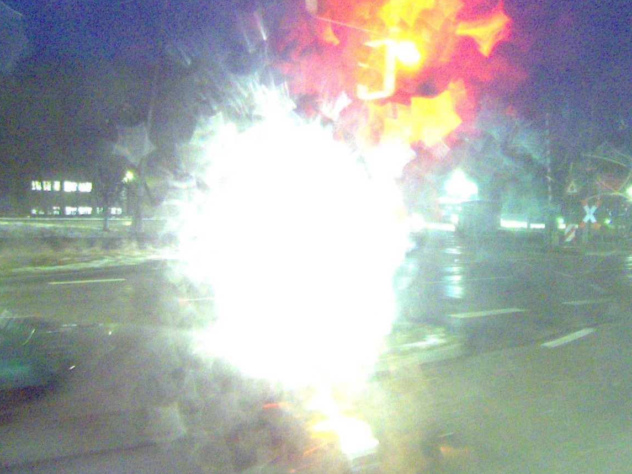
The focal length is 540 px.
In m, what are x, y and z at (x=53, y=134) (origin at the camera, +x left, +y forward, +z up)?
(21.49, 42.40, 8.02)

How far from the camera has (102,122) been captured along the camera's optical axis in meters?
51.3

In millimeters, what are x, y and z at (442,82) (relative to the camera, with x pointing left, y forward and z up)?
(-1334, 5890, 1584)

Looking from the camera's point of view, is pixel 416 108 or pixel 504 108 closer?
pixel 416 108

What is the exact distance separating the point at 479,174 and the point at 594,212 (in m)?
23.5

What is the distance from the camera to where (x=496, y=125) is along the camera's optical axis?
1017 inches

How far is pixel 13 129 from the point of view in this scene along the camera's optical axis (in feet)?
141

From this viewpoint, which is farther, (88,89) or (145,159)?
(88,89)

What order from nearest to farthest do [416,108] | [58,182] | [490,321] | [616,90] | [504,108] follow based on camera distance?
[416,108]
[490,321]
[616,90]
[504,108]
[58,182]

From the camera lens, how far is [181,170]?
56.4ft

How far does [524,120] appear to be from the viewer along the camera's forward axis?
25486 mm

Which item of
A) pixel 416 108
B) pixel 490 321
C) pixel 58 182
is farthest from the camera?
pixel 58 182

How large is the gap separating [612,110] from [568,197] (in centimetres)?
384

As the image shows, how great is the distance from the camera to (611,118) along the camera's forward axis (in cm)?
2419

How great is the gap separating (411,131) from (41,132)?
43491 millimetres

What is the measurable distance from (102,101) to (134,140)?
2567 cm

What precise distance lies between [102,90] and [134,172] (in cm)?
2742

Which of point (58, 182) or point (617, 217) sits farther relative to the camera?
point (58, 182)

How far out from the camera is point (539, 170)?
25491 mm

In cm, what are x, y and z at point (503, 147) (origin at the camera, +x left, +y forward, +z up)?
(-859, 2593, 398)

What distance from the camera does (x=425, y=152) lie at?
240 inches

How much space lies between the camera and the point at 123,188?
88.0ft

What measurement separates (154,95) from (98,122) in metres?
27.7
